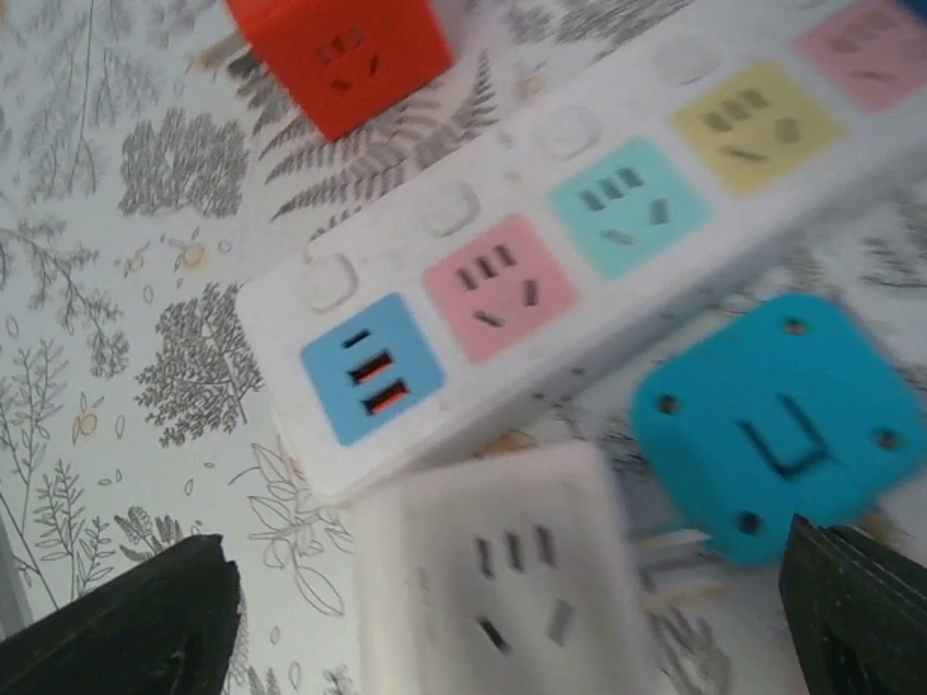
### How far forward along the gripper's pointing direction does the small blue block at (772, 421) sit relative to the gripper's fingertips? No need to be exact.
3 inches

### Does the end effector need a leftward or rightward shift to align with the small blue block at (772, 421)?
Right

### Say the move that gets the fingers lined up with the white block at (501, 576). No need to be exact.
Left 0 inches, down 1 inch

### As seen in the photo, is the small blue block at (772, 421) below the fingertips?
No

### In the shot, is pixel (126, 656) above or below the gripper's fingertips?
Below

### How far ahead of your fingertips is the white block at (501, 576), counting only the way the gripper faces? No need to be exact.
1 inch

